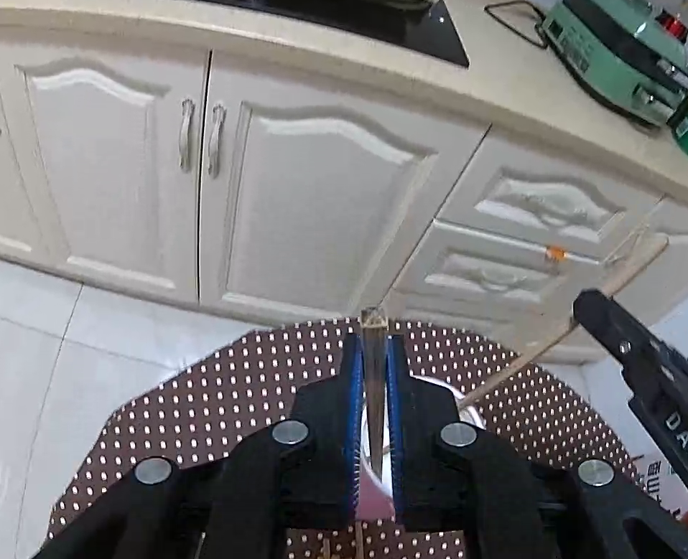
Relative to the camera, the dotted brown mat near (200, 411) sits at a depth of 31 cm.
The camera depth at point (52, 221) is 80 cm.
Measured point to point, point (99, 478) and the dotted brown mat near (200, 411) are 10 cm apart.
